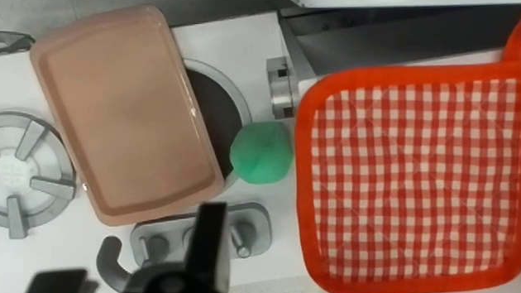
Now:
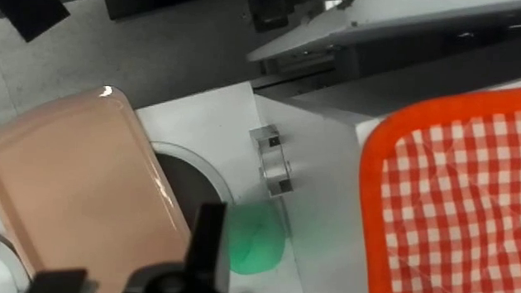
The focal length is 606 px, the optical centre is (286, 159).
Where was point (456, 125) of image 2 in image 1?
[377, 89]
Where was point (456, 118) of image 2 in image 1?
[377, 84]
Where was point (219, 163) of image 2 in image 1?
[241, 83]
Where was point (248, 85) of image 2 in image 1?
[273, 15]
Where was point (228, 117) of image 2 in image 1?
[254, 43]
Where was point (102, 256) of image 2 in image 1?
[135, 155]
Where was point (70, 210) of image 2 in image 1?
[110, 111]
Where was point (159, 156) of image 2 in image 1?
[189, 72]
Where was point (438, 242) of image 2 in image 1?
[351, 175]
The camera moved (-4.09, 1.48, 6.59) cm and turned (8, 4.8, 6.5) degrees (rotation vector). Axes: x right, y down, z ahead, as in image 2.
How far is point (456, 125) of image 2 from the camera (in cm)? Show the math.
Match in image 1: (377, 89)
Lens distortion: small
With the camera's turn undone = (377, 89) rotated by (-8, -4.8, -6.5) degrees = (322, 167)
Shift in x = 322 − 456 = -134 px
Pixels from centre = 322 − 286 = 36 px
Depth = (focal length × move right − pixels from centre × move ahead) ÷ shift = (606 × (-4.09) − 36 × 6.59) ÷ (-134) = (-2478.54 − 237.24) ÷ (-134) = -2715.78 ÷ (-134) = 20.3 cm
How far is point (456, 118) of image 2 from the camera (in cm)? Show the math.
Match in image 1: (377, 84)
Lens distortion: small
With the camera's turn undone = (377, 84) rotated by (-8, -4.8, -6.5) degrees = (321, 162)
Shift in x = 321 − 456 = -135 px
Pixels from centre = 321 − 286 = 35 px
Depth = (focal length × move right − pixels from centre × move ahead) ÷ shift = (606 × (-4.09) − 35 × 6.59) ÷ (-135) = (-2478.54 − 230.65) ÷ (-135) = -2709.19 ÷ (-135) = 20.1 cm
